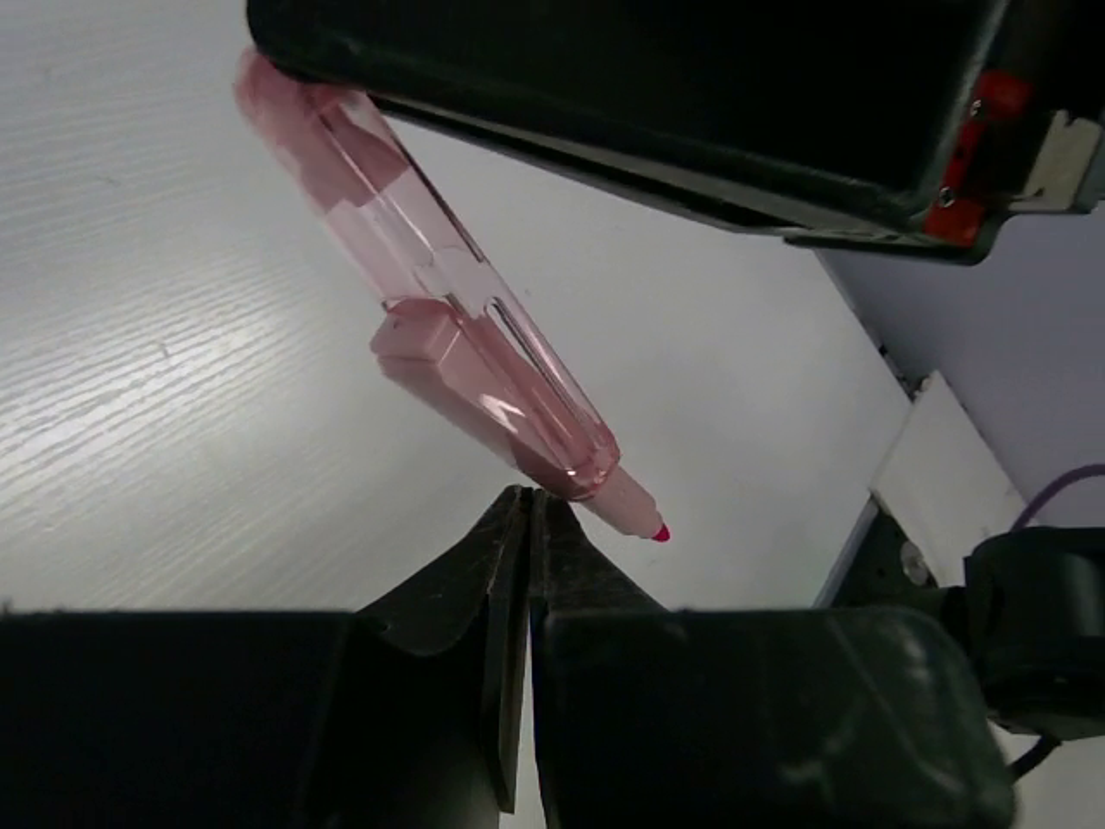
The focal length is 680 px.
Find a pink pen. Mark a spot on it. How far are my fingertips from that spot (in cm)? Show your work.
Where the fingertips would meet: at (530, 498), depth ~ 14.9 cm
Pink pen: at (458, 341), depth ~ 10.5 cm
Ahead = object depth - fingertip depth = 10.5 - 14.9 = -4.4 cm
Right of the fingertips ~ -1.0 cm
Down from the fingertips ~ -2.9 cm
Distance = sqrt(ahead**2 + right**2 + down**2) = sqrt((-4.4)**2 + (-1.0)**2 + (-2.9)**2) = 5.4 cm
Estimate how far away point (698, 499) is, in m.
0.363
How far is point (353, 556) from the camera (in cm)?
24.7
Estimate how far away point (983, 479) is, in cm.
56.9
